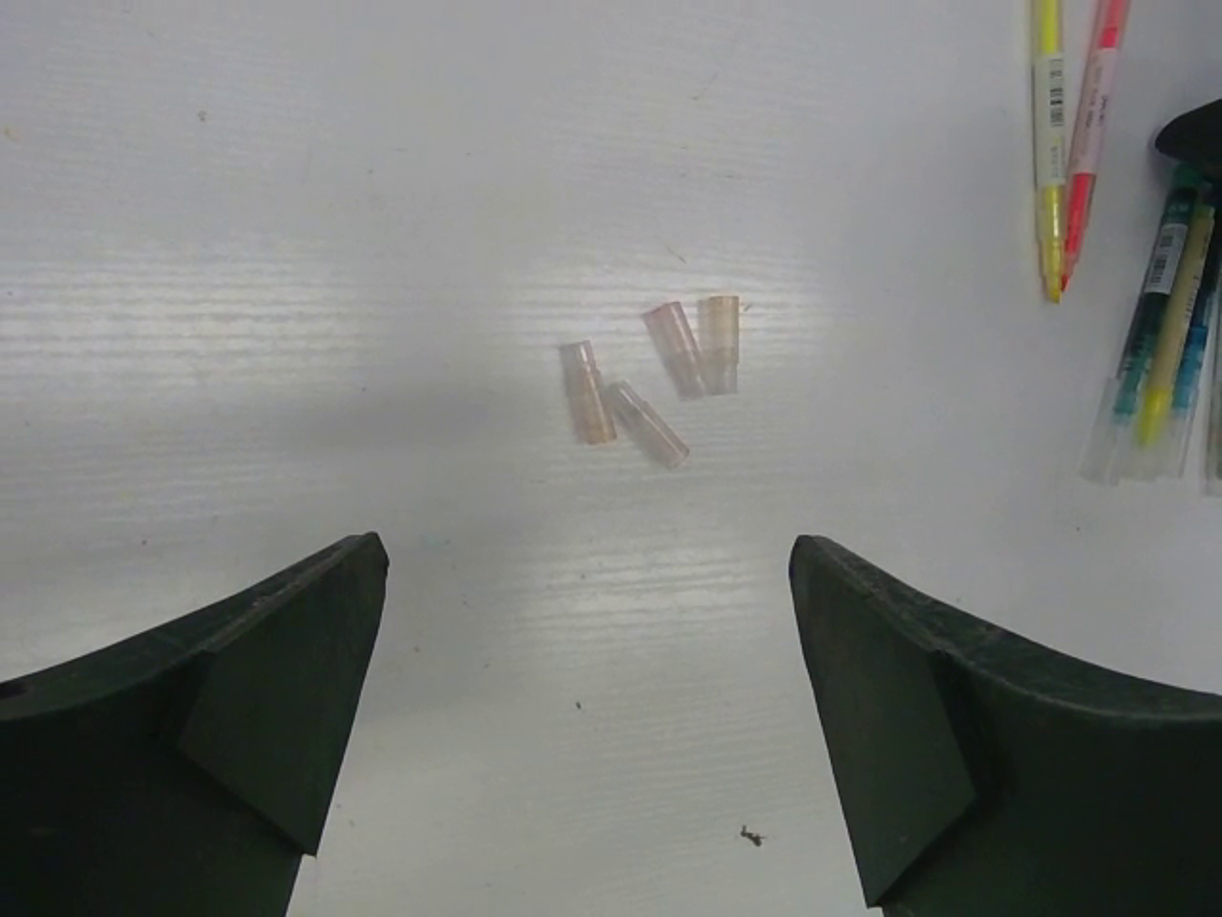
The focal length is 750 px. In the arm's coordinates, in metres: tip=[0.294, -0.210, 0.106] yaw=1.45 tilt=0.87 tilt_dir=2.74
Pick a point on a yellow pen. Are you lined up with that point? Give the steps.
Yellow pen: at (1045, 33)
Spot straight below the gripper: (506, 502)
Error right in the image ≈ 0.203 m
Error up in the image ≈ 0.170 m
Image right, in the arm's axes = (cos(yaw), sin(yaw)) = (cos(1.45), sin(1.45)) = (0.121, 0.993)
Image up, in the arm's axes = (-sin(yaw), cos(yaw)) = (-0.993, 0.121)
Move = error right * image right + error up * image up = 0.203 * (0.121, 0.993) + 0.170 * (-0.993, 0.121) = (-0.144, 0.222) m
Goal = tip + move = (0.294, -0.210) + (-0.144, 0.222) = (0.150, 0.012) m
Length of the move = sqrt((-0.144)^2 + 0.222^2) = 0.265 m
Lined up (within 0.02 m)? 0.265 >= 0.02, so no
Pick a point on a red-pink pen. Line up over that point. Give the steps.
Red-pink pen: at (1089, 113)
Spot straight below the gripper: (506, 502)
Error right in the image ≈ 0.228 m
Error up in the image ≈ 0.145 m
Image right, in the arm's axes = (cos(yaw), sin(yaw)) = (cos(1.45), sin(1.45)) = (0.121, 0.993)
Image up, in the arm's axes = (-sin(yaw), cos(yaw)) = (-0.993, 0.121)
Move = error right * image right + error up * image up = 0.228 * (0.121, 0.993) + 0.145 * (-0.993, 0.121) = (-0.116, 0.244) m
Goal = tip + move = (0.294, -0.210) + (-0.116, 0.244) = (0.178, 0.034) m
Length of the move = sqrt((-0.116)^2 + 0.244^2) = 0.270 m
Lined up before the move (within 0.02 m)? 0.270 >= 0.02, so no
